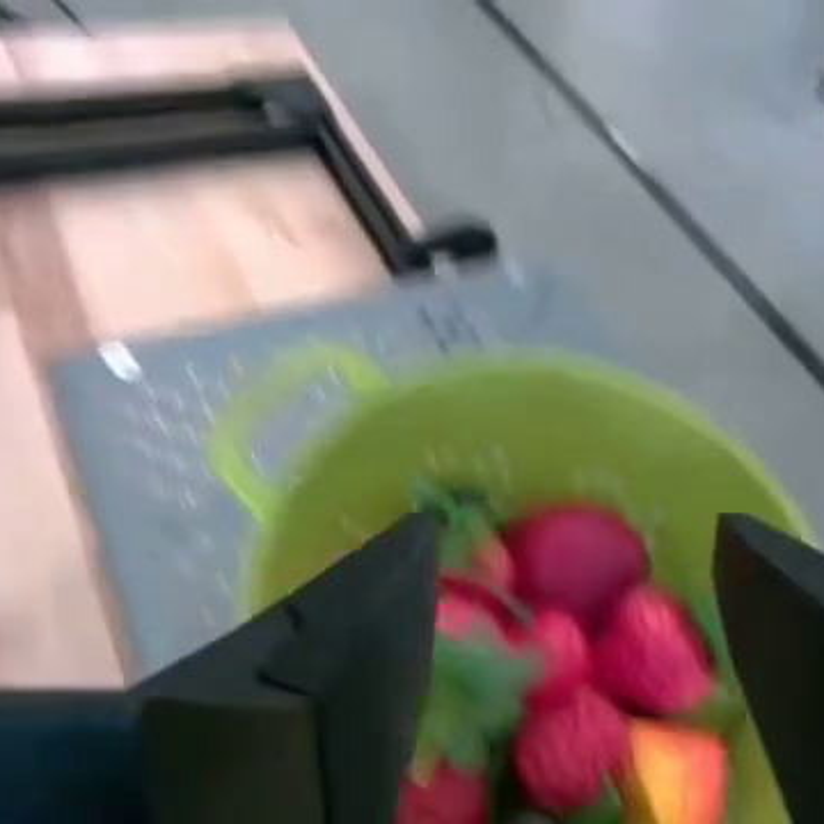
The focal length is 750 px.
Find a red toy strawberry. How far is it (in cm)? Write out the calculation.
Pixel: (653, 660)
Opposite edges: (616, 610), (683, 711)
Size in pixels = √((683 - 616)² + (711 - 610)²) = 121 px
Real size ≈ 2.9 cm
Depth = focal length · real size / size in pixels = 750 · 2.9 / 121 = 18.0 cm
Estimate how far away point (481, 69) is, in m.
2.41
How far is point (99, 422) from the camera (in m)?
0.25
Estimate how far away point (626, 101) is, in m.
2.53
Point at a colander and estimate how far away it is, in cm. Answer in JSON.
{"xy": [541, 426], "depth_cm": 23.4}
